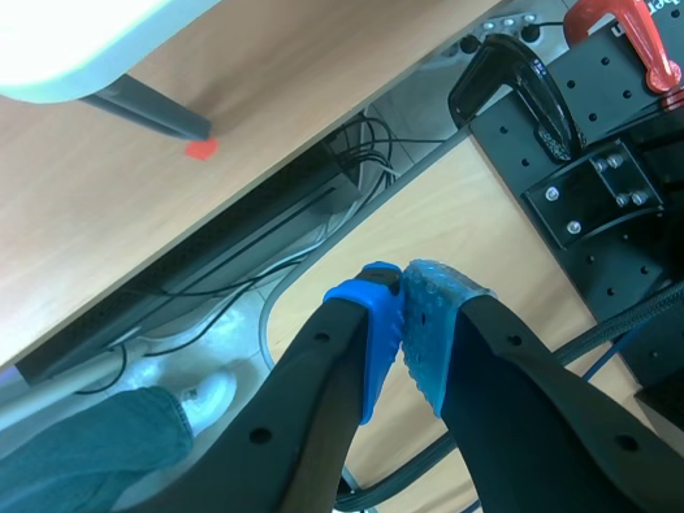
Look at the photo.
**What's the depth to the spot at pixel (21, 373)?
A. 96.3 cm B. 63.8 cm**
B

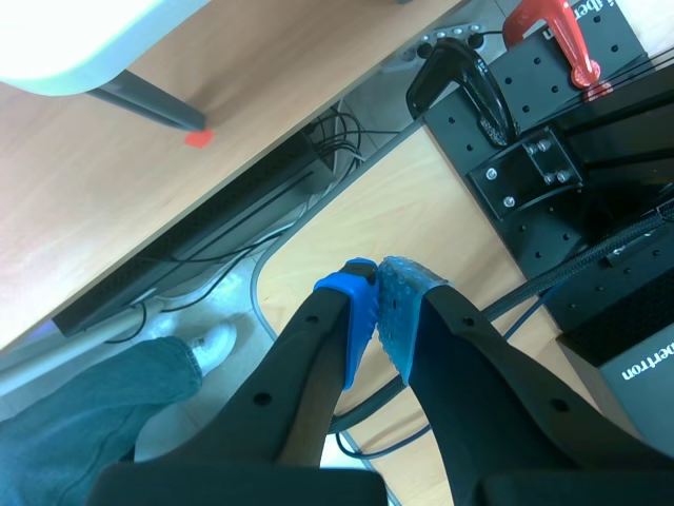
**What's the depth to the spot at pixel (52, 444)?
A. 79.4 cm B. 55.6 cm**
A

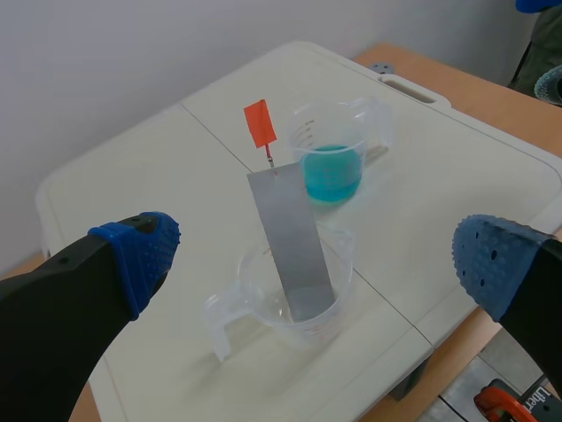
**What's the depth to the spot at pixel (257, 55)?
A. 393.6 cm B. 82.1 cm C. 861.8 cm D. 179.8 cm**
B

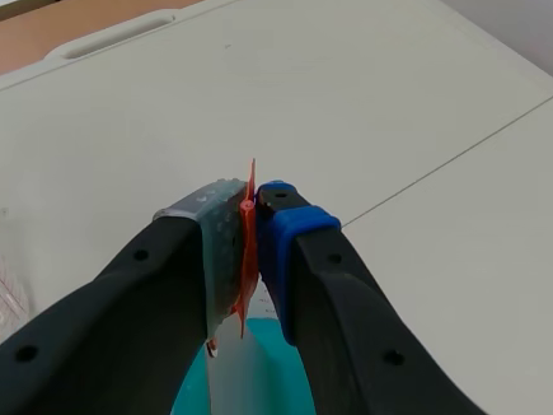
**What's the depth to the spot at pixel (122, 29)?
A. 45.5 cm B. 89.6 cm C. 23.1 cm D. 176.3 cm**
A

